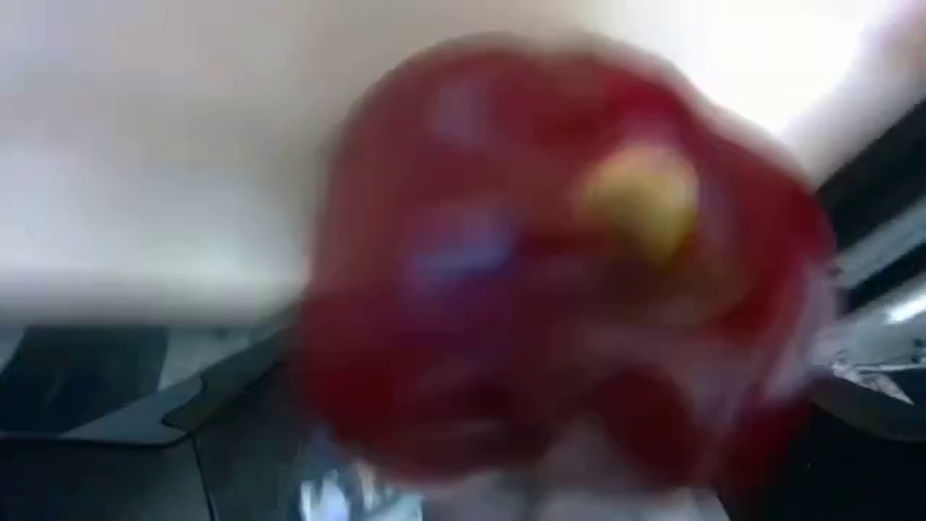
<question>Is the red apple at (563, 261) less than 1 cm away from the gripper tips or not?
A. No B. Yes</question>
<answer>A</answer>
